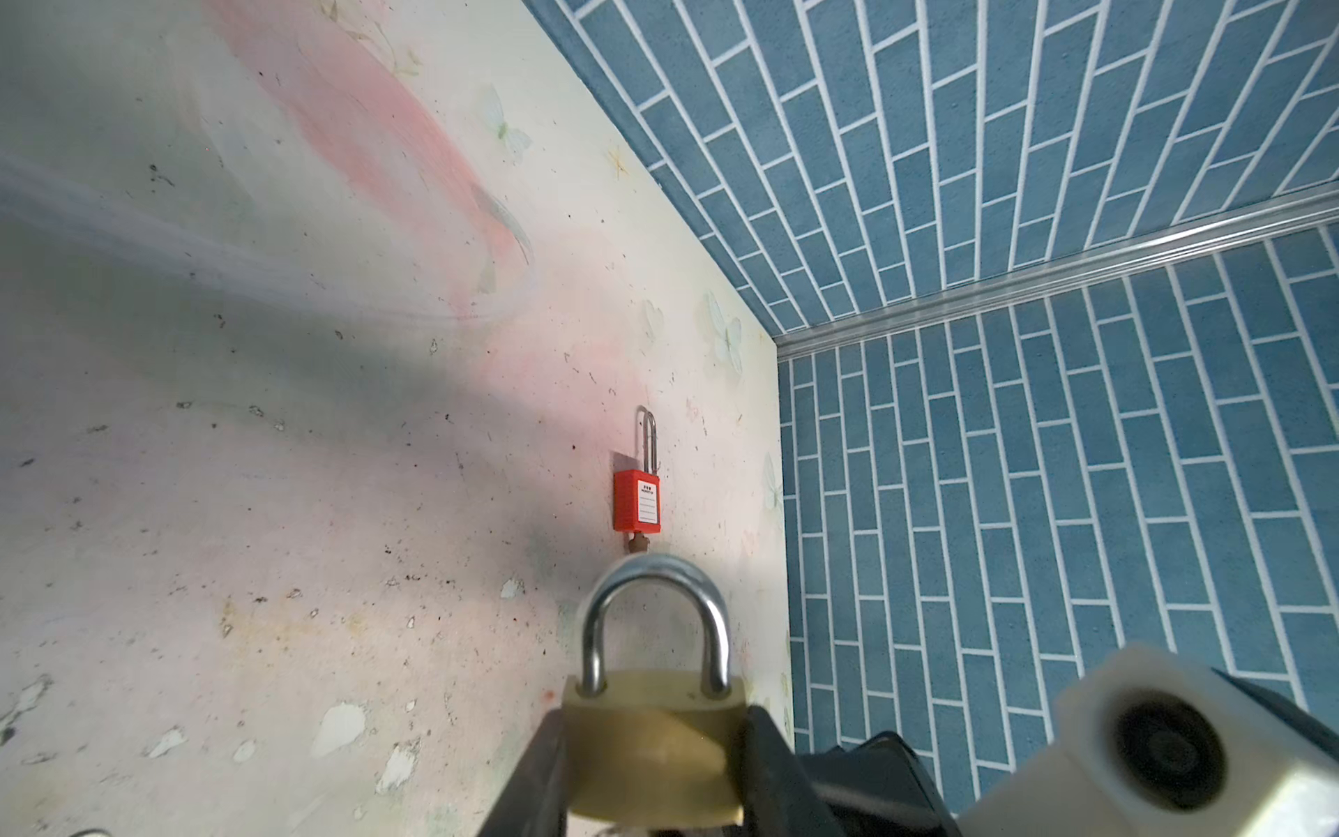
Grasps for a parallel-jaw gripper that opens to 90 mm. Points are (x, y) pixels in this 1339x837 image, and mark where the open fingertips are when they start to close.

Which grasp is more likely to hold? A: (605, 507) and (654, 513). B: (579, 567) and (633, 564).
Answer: A

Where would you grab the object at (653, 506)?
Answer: [[621, 452], [623, 550]]

